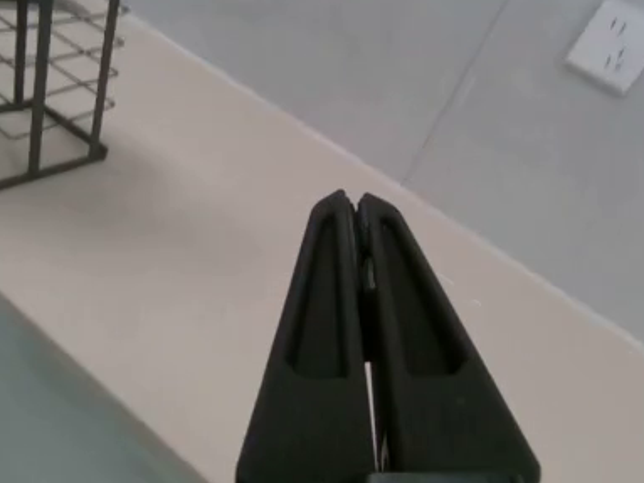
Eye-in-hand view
Question: How far is point [12, 312] from point [607, 386]? Give it in centimeters. Roughly is fine.
Answer: 56cm

Question: How far apart, point to point, are point [7, 106] and point [71, 49]? Give it in centimeters. Roughly is fine.
Answer: 18cm

Question: what depth is point [607, 386] at
Give it in centimeters. Roughly is fine.
Answer: 58cm

Question: delta depth point [71, 49] vs point [152, 366]? Give it in centimeters. Roughly is fine.
Answer: 29cm

